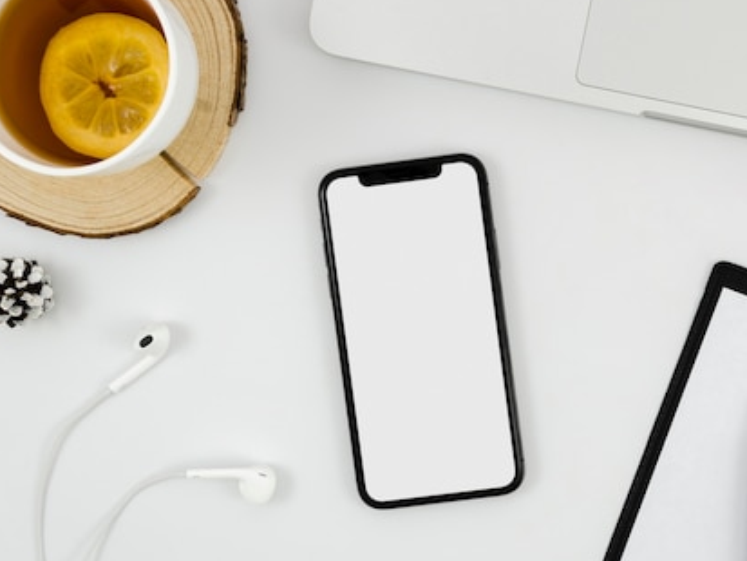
[INFO] width of the smartphone: 7.0 centimeters
[INFO] distance the frosted pinecone at (13,292) to the smartphone at (420,332): 17.1 centimeters
[INFO] bigger (the earbud at (246,480) or the smartphone): the smartphone
[INFO] distance from the earbud at (246,480) to the laptop trackpad at (722,17): 27.7 centimeters
